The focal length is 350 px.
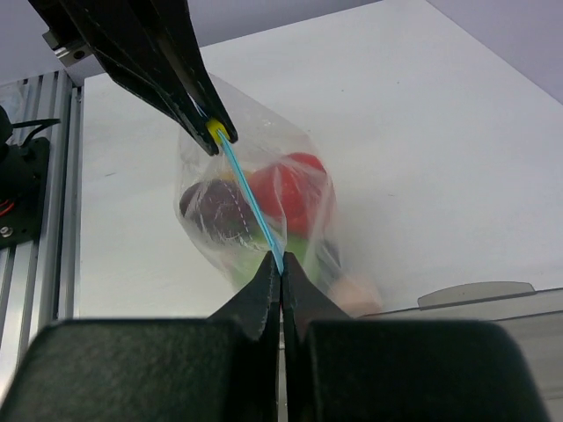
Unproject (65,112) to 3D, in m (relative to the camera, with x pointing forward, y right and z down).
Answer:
(0.610, -0.393, -0.182)

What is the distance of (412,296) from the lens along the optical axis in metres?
0.360

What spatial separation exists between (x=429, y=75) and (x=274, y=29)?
12.84 inches

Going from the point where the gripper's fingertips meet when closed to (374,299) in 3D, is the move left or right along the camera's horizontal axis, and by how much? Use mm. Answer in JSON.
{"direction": "right", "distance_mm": 95}

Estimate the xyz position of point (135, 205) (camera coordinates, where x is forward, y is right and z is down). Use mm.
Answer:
(464, -203, -13)

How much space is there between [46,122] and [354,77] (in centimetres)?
51.9

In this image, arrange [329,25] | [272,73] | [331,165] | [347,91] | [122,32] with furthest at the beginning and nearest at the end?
1. [329,25]
2. [272,73]
3. [347,91]
4. [331,165]
5. [122,32]

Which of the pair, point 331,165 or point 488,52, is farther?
point 488,52

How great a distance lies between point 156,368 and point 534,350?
38.1 centimetres

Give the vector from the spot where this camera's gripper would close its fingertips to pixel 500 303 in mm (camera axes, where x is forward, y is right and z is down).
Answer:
(109, 165, 48)

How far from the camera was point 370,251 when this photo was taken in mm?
393

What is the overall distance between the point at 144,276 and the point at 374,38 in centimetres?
57.7

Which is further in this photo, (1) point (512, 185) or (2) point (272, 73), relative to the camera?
(2) point (272, 73)

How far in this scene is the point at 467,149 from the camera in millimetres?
466

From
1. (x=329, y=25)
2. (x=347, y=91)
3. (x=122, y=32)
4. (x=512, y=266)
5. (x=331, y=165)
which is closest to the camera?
(x=122, y=32)

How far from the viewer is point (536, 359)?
0.312m

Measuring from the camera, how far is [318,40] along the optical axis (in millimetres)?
657

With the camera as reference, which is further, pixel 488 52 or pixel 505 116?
pixel 488 52

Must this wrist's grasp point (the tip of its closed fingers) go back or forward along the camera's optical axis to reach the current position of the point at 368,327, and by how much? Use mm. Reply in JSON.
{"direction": "back", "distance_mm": 116}

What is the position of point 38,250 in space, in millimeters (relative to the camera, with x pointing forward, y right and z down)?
(437, -317, 45)

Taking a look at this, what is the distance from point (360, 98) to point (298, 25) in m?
0.266

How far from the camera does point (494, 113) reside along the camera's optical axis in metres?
0.501

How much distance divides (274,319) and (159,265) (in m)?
0.360

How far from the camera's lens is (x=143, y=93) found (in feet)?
0.637

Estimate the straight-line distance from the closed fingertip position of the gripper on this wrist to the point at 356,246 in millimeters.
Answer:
264

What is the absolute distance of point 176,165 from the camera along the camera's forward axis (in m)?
0.496

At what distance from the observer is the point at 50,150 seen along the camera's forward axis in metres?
0.540
